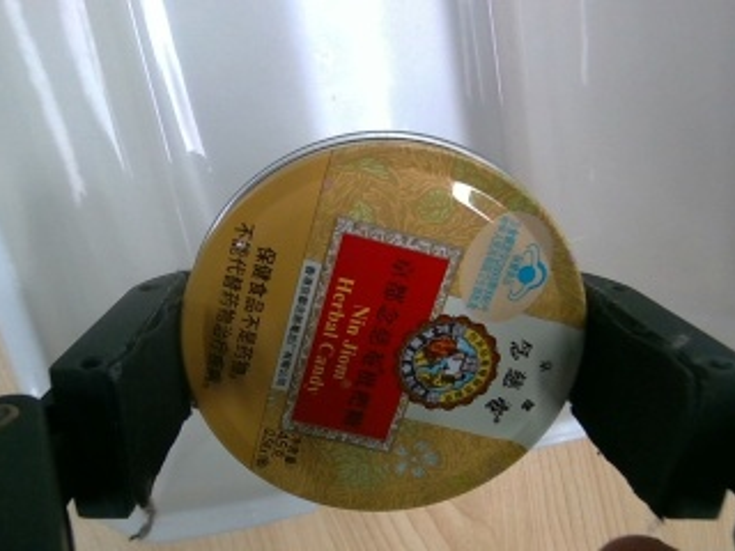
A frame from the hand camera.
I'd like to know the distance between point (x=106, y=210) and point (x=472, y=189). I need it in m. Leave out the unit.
0.184

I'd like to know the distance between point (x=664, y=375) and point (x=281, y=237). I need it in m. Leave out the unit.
0.060

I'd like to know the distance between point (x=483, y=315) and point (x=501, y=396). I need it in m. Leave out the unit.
0.016

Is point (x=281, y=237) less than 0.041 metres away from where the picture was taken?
Nope

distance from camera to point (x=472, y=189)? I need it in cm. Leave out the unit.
8.0

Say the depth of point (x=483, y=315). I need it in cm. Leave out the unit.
8.5

